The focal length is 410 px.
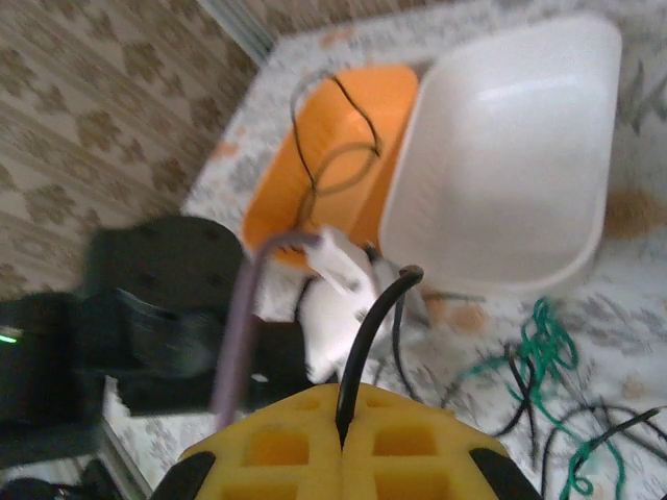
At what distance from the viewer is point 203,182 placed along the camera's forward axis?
703mm

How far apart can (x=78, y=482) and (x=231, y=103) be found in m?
0.682

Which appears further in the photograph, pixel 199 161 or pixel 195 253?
pixel 199 161

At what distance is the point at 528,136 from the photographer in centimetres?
37.7

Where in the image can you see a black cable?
(368,332)

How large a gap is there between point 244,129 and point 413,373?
1.703 ft

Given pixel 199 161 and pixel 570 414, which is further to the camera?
pixel 199 161

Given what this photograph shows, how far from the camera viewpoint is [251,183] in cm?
61.5

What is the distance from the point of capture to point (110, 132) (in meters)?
0.675

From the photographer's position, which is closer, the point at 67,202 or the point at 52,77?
the point at 52,77

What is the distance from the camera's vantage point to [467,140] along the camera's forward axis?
0.415 m

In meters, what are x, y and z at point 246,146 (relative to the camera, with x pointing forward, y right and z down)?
(0.673, -0.149, -0.171)

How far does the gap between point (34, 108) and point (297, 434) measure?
0.727 meters

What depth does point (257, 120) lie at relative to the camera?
685mm

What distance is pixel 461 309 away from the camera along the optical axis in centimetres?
34.9

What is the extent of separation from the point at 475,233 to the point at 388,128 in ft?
0.616

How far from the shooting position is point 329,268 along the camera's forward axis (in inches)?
8.49

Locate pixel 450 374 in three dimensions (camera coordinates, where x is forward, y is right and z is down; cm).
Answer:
(33.0, 9.3, 10.2)
